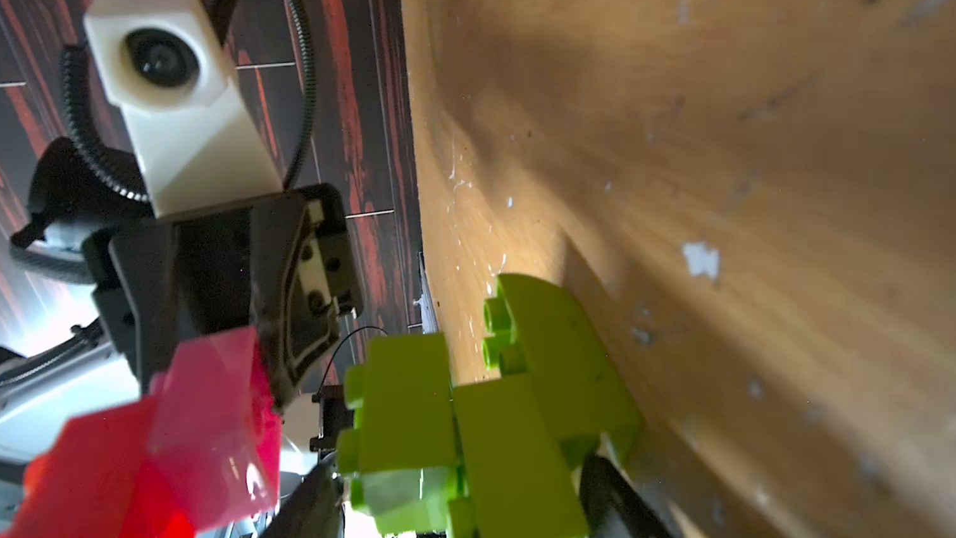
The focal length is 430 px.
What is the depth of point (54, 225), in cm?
21.1
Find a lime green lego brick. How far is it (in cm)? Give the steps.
Pixel: (554, 349)
Opposite edges: (506, 274), (597, 441)
Size in pixels = √((597 - 506)² + (441 - 274)²) = 190 px
Physical size ≈ 4.4 cm
Depth = focal length · physical size / size in pixels = 430 · 4.4 / 190 = 10.0 cm
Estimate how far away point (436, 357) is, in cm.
9.9
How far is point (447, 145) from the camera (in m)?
0.277
